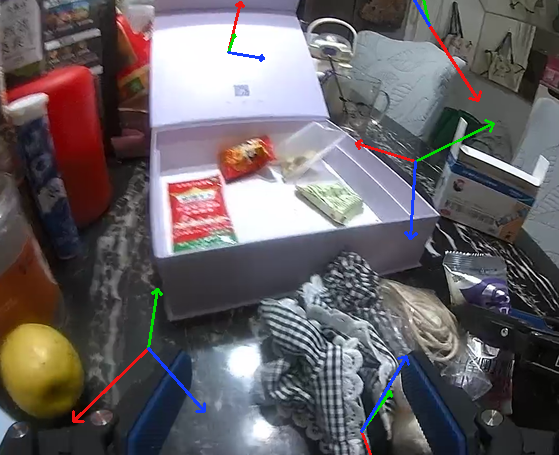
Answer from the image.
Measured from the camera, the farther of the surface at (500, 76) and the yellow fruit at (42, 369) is the surface at (500, 76).
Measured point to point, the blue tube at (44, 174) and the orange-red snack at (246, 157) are 21.5 centimetres apart.
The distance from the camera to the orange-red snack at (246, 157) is 35.1 centimetres.
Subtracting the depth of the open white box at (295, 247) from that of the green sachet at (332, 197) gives 12.0 centimetres.
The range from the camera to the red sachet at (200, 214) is 28.5 centimetres.
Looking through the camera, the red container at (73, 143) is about 23.2 centimetres away.
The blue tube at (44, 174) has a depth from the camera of 19.6 centimetres.
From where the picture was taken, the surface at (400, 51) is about 74.0 centimetres away.
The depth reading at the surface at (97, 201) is 28.3 centimetres.
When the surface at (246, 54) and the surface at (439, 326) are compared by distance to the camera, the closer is the surface at (439, 326).
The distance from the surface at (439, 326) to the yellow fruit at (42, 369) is 22.9 centimetres.
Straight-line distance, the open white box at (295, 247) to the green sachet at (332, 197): 13.5 centimetres.
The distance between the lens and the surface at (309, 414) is 14.1 centimetres.
